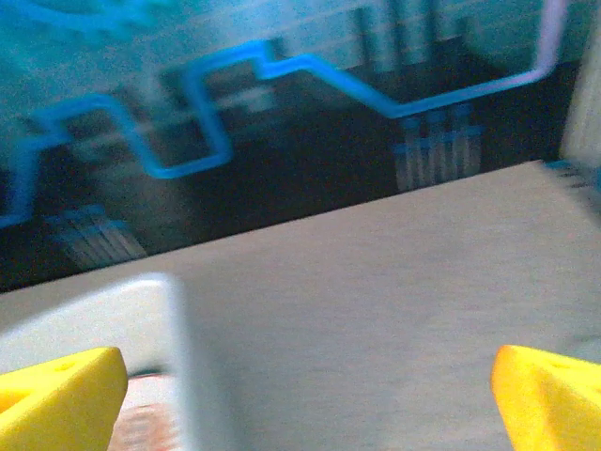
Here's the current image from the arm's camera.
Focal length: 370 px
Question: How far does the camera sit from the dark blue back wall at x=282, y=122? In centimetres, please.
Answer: 53.5 cm

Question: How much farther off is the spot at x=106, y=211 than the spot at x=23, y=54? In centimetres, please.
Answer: 16.3 cm

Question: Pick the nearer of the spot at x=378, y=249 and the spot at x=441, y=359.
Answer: the spot at x=441, y=359

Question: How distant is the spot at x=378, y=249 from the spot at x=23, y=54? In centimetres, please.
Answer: 53.6 cm

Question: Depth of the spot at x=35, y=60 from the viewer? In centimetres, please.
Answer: 46.4 cm

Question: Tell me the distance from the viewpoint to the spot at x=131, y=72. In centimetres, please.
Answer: 48.0 cm

